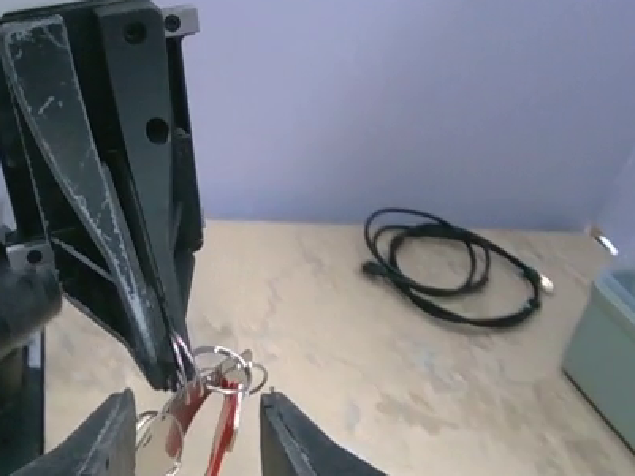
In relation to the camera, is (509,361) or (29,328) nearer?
(29,328)

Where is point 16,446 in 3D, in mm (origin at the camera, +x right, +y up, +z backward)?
(-220, -153, -471)

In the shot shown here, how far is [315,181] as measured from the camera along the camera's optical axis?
82.5 centimetres

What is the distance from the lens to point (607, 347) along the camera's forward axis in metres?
0.669

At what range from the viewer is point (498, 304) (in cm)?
79.2

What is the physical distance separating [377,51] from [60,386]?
1.545 ft

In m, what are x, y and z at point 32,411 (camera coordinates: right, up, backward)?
(-0.219, -0.134, -0.499)

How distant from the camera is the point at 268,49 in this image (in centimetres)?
71.1

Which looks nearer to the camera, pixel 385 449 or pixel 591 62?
pixel 385 449

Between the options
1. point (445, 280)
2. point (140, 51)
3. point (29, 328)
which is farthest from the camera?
point (445, 280)

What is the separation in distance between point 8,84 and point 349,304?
0.540 meters

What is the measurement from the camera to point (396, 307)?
2.435 ft

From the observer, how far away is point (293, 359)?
2.095 ft

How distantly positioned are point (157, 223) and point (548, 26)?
70.0 centimetres

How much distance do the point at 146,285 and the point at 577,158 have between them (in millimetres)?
831

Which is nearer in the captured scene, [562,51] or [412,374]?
[412,374]

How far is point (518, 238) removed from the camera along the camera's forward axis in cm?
92.9

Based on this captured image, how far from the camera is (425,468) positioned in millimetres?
577

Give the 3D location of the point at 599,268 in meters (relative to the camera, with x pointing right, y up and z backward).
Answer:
(0.345, -0.039, -0.917)

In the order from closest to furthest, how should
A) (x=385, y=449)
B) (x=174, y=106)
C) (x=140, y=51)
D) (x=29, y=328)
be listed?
(x=140, y=51) < (x=174, y=106) < (x=29, y=328) < (x=385, y=449)

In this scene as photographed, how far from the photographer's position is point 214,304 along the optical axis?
67.0cm

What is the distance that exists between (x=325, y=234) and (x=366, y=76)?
0.183 metres

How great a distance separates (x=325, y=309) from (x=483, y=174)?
12.37 inches
